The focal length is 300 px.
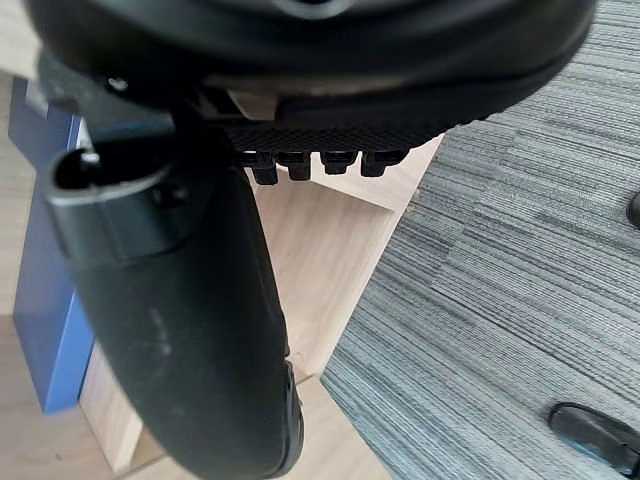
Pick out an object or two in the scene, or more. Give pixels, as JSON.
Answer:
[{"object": "folder", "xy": [41, 300]}]

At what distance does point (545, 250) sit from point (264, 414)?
0.57 meters

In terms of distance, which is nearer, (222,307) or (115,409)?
(222,307)

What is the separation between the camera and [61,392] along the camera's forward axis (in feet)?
1.29

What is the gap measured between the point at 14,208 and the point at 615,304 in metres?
0.92

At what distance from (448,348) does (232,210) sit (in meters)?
0.61

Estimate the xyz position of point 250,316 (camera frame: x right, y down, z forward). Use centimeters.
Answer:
(-1.9, 1.9, 7.9)

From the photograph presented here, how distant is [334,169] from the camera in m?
0.13

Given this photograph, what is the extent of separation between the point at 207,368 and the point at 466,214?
1.930ft

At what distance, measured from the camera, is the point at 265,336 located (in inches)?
3.36

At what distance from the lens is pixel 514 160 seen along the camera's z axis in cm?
53.5

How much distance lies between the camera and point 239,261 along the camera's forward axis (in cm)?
7.3

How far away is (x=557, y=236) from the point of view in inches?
19.58

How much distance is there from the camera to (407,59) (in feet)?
0.16

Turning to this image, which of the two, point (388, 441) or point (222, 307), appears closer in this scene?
point (222, 307)

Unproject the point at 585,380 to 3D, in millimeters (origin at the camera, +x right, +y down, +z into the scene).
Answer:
(407, 216, 469)

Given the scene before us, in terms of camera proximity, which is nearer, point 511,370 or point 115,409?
point 115,409

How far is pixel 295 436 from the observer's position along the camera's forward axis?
0.11 metres
